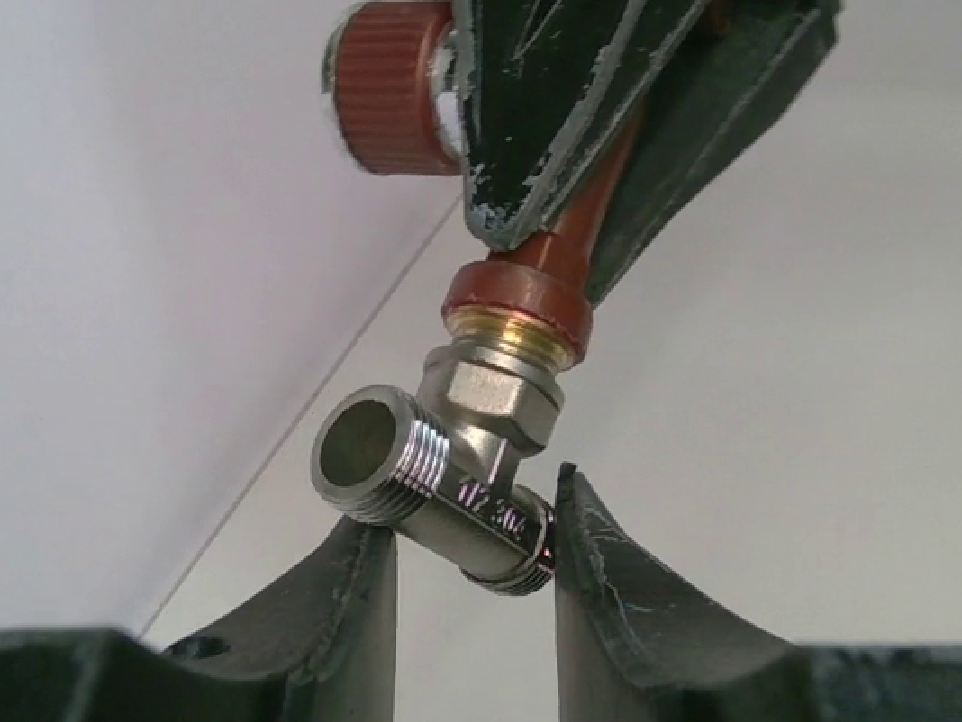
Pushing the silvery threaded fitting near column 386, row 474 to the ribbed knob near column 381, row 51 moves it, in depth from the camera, farther
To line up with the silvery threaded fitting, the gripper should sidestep left.
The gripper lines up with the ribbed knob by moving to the left.
